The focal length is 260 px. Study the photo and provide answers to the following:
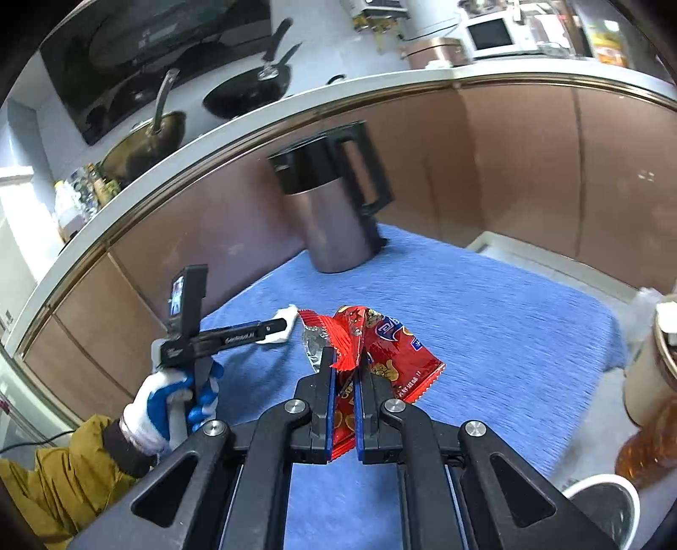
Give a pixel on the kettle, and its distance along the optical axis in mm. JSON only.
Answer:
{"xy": [334, 212], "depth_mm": 412}

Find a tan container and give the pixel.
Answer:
[652,372]

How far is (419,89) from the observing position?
61.4cm

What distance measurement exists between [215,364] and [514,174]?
1.024m

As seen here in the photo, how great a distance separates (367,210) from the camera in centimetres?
41.7

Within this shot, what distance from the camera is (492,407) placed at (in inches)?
7.64

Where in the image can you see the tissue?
(284, 314)

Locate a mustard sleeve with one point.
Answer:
[64,474]

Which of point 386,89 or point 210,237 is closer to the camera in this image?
point 210,237

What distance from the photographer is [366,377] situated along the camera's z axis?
95mm

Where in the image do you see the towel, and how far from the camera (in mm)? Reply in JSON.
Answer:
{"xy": [487, 305], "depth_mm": 291}

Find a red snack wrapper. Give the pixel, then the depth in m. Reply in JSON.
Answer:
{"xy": [381, 343], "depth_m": 0.127}

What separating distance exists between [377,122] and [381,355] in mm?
677

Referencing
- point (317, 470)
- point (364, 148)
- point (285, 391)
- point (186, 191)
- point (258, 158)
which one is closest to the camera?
point (317, 470)

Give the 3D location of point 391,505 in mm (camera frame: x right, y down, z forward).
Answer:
(39, 181, 159)

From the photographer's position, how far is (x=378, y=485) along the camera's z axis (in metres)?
0.178

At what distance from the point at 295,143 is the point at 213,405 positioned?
15.23 inches

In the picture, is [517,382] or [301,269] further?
[301,269]

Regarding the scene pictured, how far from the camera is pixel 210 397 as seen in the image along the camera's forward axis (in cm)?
25.0

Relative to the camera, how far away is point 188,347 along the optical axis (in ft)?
0.744

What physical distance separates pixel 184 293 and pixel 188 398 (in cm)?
11.5

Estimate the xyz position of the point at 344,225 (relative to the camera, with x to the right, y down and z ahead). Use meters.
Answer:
(0.001, -0.104, 0.426)

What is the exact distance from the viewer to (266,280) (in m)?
0.549
